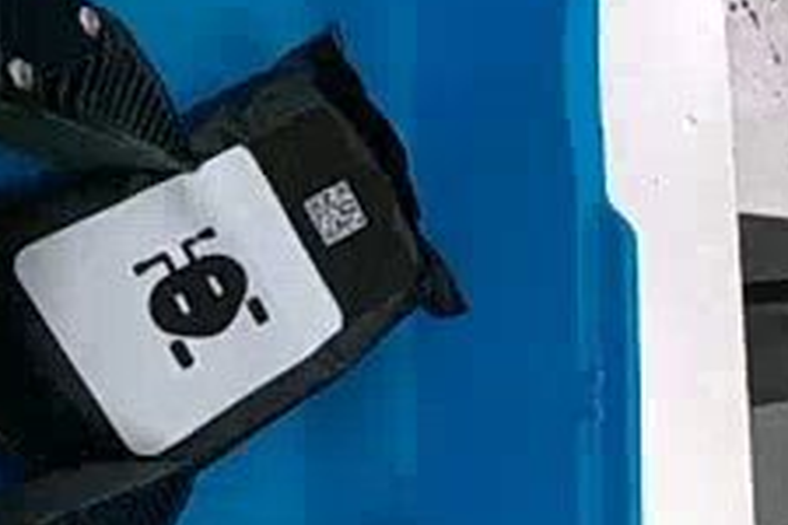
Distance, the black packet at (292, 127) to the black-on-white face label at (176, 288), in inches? Approx. 2.0 in.
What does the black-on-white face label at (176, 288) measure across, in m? Approx. 0.058 m.
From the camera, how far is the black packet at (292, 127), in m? Approx. 0.190 m.
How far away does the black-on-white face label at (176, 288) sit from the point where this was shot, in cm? Approx. 17.1 cm.
